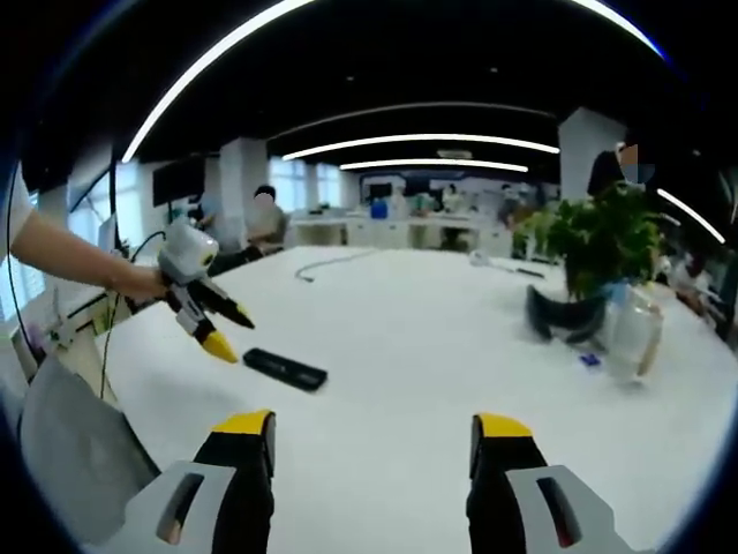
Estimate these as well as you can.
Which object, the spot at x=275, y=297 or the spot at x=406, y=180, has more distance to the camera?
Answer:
spot at x=406, y=180
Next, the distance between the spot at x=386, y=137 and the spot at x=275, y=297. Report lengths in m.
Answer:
4.32
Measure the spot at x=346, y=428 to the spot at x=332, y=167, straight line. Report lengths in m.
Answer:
5.40
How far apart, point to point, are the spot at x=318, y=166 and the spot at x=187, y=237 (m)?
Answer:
5.25
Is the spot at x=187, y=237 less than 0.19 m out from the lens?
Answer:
Nope
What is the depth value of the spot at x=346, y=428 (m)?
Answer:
0.24
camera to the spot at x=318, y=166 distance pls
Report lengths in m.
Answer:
4.64
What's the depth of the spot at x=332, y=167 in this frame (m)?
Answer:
4.71
